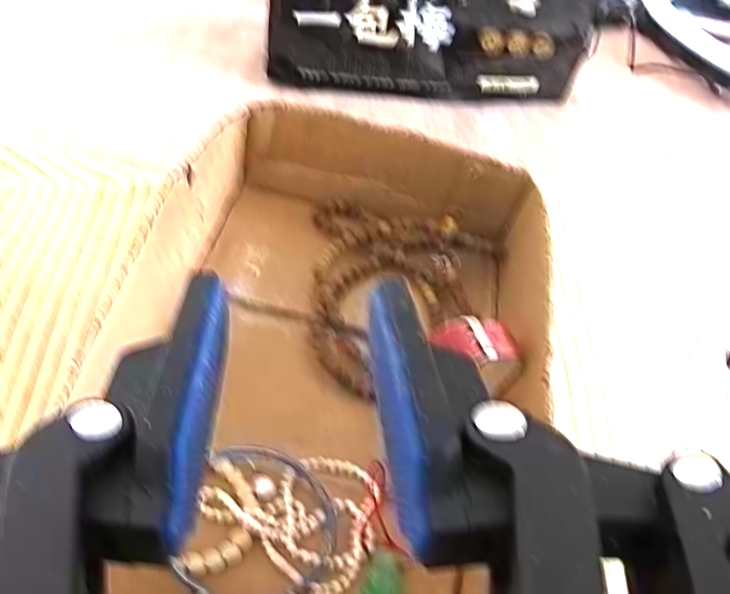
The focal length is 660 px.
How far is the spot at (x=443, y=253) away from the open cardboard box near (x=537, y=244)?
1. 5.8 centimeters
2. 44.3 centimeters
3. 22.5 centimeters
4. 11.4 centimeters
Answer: 1
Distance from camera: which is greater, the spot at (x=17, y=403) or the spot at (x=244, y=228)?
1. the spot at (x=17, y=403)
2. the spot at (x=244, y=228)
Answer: 2
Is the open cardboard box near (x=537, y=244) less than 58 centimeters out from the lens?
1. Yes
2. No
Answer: 1
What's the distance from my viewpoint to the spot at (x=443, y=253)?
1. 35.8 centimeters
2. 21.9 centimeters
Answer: 1
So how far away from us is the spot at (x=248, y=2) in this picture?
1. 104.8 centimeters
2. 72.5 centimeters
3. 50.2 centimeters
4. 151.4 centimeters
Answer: 3
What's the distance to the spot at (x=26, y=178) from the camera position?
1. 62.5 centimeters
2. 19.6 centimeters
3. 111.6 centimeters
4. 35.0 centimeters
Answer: 4
